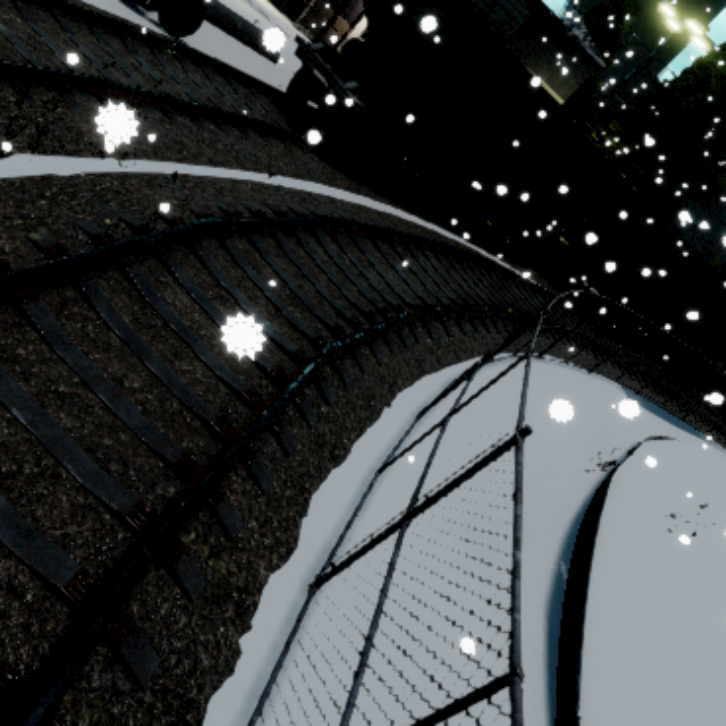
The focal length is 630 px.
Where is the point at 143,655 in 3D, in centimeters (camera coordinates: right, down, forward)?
(-125, 162, 364)

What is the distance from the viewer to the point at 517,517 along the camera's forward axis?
3.50 meters

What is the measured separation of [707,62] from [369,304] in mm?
36639

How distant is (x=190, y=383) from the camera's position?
549 cm

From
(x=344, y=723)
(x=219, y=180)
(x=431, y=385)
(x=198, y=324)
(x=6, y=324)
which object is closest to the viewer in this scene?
(x=344, y=723)

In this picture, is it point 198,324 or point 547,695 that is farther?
point 547,695

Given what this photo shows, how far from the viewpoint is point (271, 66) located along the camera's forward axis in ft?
58.5

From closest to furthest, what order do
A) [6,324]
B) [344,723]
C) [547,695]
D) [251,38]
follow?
[344,723] < [6,324] < [547,695] < [251,38]

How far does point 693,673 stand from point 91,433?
333 inches

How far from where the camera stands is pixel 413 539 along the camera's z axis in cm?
677

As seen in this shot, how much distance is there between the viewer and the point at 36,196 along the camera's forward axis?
559cm

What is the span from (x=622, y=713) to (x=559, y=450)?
5580 millimetres

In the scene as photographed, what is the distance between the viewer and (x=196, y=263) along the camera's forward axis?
22.7 ft

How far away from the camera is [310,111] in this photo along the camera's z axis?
1606cm

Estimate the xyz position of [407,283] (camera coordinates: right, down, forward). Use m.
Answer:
(0.78, -1.56, 12.09)

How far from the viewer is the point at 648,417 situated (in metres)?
22.6

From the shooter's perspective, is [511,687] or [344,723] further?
[344,723]

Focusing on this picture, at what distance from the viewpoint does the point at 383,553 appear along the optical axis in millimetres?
6240

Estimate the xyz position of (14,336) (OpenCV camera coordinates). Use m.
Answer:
(-2.55, -0.19, 4.32)

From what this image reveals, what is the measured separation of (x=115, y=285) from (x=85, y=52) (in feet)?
17.1

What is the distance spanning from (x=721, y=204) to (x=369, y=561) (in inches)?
1676

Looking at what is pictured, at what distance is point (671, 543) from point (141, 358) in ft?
35.5
